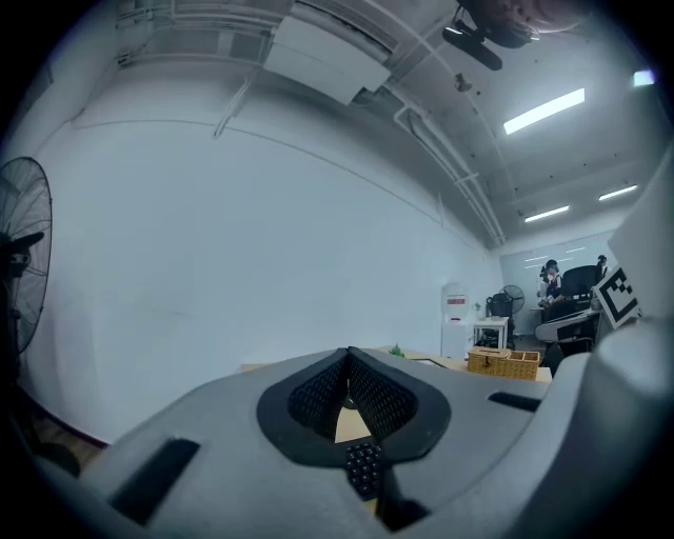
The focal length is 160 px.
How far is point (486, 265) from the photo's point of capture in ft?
9.656

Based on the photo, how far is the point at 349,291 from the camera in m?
0.976

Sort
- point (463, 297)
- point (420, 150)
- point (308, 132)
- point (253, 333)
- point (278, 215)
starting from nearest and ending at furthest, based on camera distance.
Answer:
1. point (253, 333)
2. point (278, 215)
3. point (308, 132)
4. point (463, 297)
5. point (420, 150)

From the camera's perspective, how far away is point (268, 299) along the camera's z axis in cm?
72.9

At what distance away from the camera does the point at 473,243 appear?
2565mm

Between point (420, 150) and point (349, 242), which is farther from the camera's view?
point (420, 150)

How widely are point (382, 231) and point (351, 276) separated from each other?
0.501m

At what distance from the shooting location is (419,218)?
1592 mm

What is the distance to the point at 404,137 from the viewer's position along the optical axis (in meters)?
1.886

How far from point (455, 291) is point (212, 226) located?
6.854ft

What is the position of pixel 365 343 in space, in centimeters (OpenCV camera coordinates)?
(17.3, 48.9, 97.6)

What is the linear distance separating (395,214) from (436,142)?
104.6 centimetres

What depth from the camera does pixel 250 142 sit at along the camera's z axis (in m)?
0.780

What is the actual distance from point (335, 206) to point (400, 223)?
26.96 inches

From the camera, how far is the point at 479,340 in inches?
69.75

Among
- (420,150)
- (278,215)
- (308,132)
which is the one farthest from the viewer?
(420,150)

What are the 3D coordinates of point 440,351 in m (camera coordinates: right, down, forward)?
(1.091, 0.886, 1.436)

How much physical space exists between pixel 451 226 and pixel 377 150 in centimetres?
154.8

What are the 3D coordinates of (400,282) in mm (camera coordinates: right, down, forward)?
(498, 110, 1242)

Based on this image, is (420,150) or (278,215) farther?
(420,150)

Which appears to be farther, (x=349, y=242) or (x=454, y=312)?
(x=454, y=312)

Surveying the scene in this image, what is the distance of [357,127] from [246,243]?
1648 mm

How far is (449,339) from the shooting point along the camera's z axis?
1.395 meters
